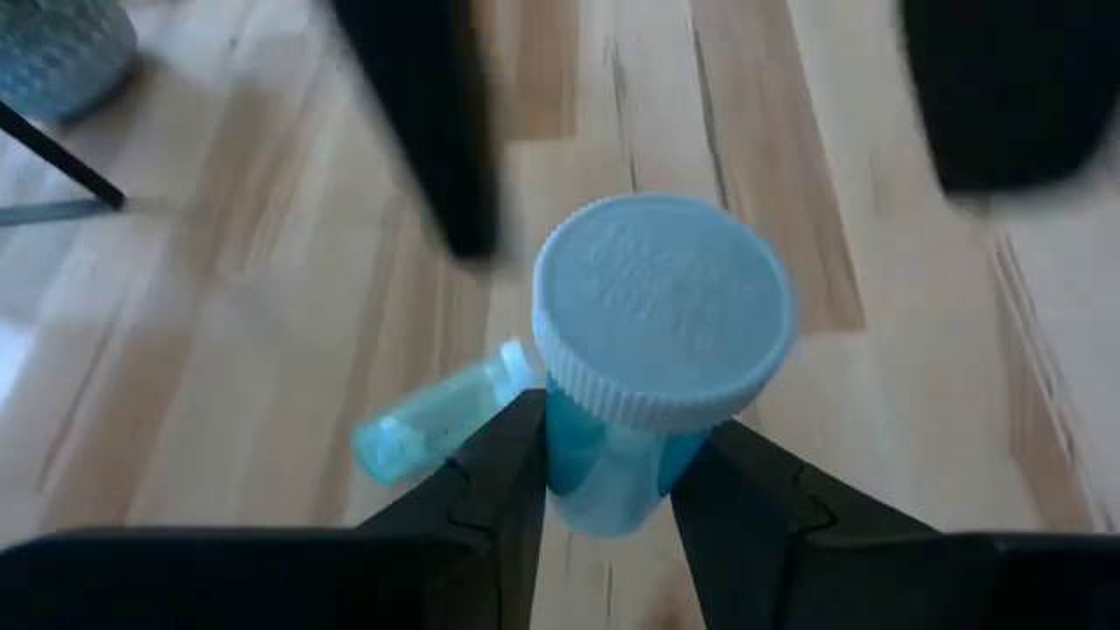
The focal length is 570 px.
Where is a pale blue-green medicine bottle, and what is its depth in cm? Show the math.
Pixel: (662, 294)
Endpoints: (548, 373), (788, 349)
Size in pixels = √((788 - 548)² + (373 - 349)²) = 241 px
True size ≈ 2.6 cm
Distance = focal length · true size / size in pixels = 570 · 2.6 / 241 = 6.1 cm
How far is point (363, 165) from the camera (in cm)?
26.8
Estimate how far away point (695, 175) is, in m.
0.23
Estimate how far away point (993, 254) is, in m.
0.19
